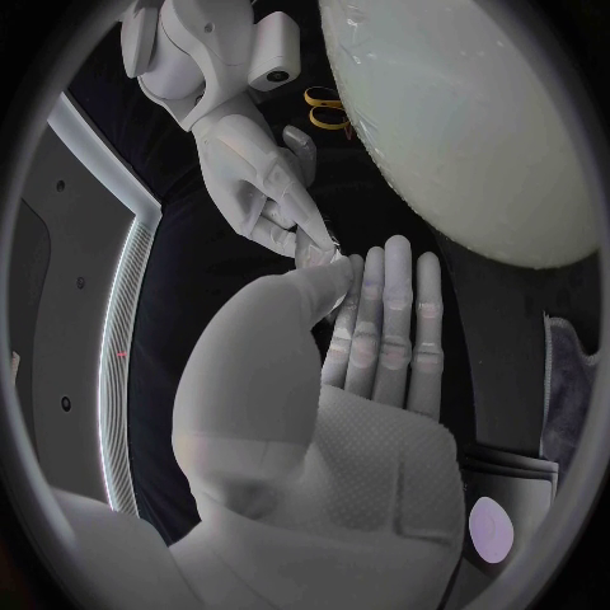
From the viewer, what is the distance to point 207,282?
738mm

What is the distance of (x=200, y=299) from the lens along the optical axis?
0.731 metres

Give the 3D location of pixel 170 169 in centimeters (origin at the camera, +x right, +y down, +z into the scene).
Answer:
(-96.5, -77.2, 84.8)

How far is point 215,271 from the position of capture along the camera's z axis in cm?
74.0

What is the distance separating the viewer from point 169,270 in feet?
2.813

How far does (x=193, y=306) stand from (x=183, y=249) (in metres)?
0.352

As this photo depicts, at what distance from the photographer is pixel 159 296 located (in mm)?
835

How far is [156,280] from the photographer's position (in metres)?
0.880

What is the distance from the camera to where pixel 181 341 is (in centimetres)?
71.1

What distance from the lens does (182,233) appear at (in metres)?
0.899

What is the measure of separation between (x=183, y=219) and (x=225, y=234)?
1.608ft

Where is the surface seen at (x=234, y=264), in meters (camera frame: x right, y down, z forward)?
(-0.320, -0.144, 0.714)

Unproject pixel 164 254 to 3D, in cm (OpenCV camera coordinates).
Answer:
(-96.3, -27.6, 91.4)

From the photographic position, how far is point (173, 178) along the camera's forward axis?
0.908 metres

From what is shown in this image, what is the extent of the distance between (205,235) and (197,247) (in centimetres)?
6.6
